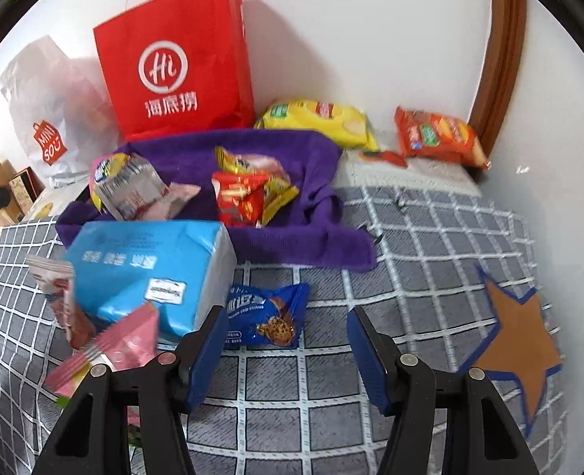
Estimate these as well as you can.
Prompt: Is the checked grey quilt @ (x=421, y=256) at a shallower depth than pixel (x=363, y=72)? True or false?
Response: True

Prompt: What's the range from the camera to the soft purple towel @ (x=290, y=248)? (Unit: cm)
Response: 20cm

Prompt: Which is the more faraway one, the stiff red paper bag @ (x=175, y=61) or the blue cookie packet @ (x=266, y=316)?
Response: The stiff red paper bag

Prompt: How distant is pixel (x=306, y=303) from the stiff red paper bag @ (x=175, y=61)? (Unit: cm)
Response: 35cm

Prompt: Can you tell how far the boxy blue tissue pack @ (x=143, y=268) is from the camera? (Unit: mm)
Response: 140mm

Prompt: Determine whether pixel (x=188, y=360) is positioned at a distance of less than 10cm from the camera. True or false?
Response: True

